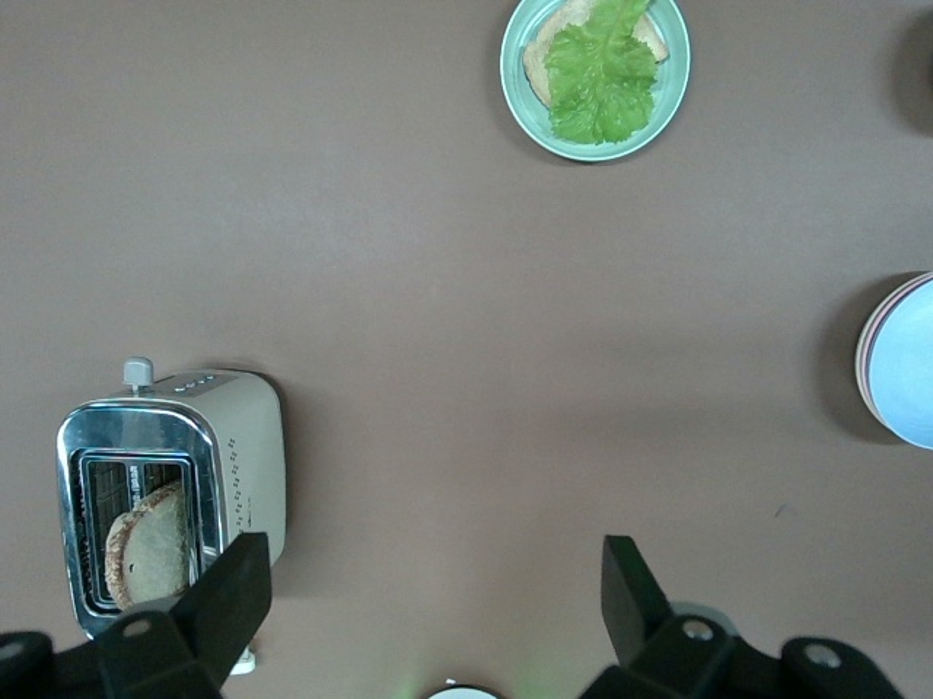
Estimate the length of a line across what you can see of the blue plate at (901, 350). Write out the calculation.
Actual size ≈ 14.8 cm
Edge pixels: (900, 302), (900, 436)
Size in pixels = 436 − 302 = 134 px
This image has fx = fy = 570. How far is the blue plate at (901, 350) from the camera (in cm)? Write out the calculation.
Distance = focal length × actual size ÷ size in pixels = 570 × 14.8 ÷ 134 = 63.0 cm
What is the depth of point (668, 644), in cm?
10.1
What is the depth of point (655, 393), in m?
0.657
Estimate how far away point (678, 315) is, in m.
0.642
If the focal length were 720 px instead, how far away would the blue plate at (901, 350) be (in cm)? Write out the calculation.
Distance = focal length × actual size ÷ size in pixels = 720 × 14.8 ÷ 134 = 79.5 cm
